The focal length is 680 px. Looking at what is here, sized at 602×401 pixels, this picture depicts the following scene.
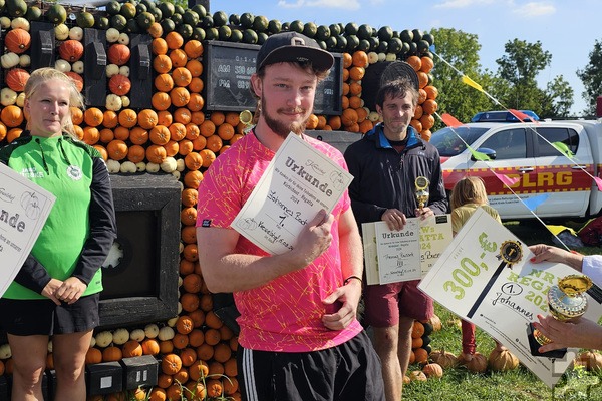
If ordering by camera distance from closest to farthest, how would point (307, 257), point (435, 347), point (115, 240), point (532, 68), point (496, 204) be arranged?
1. point (307, 257)
2. point (115, 240)
3. point (435, 347)
4. point (496, 204)
5. point (532, 68)

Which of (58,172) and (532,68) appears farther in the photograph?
(532,68)

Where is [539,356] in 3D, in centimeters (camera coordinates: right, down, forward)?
(94, 61, 269)

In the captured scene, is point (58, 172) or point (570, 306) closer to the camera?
point (570, 306)

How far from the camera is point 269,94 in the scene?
2188mm

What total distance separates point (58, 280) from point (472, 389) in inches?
117

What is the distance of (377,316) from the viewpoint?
3.96 metres

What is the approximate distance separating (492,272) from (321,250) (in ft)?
3.71

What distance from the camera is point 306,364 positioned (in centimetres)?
220

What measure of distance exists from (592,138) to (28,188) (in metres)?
10.6

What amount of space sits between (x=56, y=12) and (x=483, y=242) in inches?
98.9

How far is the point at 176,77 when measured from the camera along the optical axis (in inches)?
161

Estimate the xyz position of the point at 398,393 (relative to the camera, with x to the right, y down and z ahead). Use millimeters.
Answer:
(571, 1127, 3986)

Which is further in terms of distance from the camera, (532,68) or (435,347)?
(532,68)

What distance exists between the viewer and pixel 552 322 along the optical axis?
8.21 ft

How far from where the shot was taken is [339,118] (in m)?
4.79

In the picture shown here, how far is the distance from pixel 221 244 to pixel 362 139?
2190mm

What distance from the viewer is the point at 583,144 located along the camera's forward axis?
1113 centimetres

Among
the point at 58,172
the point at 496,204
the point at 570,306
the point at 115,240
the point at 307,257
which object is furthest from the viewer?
the point at 496,204

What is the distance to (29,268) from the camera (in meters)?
2.99

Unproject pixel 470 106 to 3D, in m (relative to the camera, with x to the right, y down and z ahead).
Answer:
(7.78, -4.32, 31.44)

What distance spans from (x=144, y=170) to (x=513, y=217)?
7.75 meters

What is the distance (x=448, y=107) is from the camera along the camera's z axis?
3084 cm
